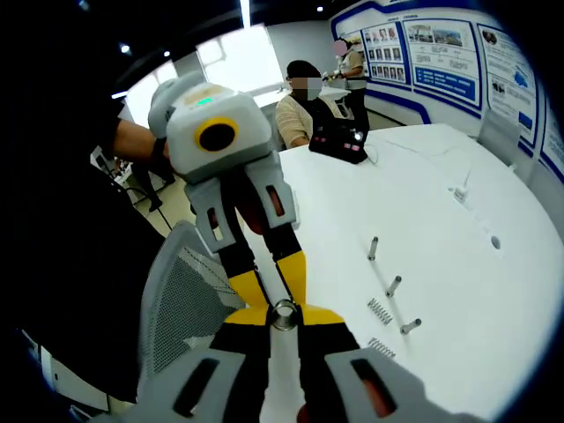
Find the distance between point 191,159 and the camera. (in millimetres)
107 mm.
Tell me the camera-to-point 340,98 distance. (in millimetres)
1686 mm.
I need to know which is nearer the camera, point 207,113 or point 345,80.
Point 207,113.
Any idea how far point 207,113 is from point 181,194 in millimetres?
It comes to 2865 mm.
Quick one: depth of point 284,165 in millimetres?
650 mm or so.
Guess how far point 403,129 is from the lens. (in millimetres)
It's 681 mm away.
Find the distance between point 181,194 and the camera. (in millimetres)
It's roughly 2491 mm from the lens.
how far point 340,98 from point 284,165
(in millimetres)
The distance is about 1664 mm.
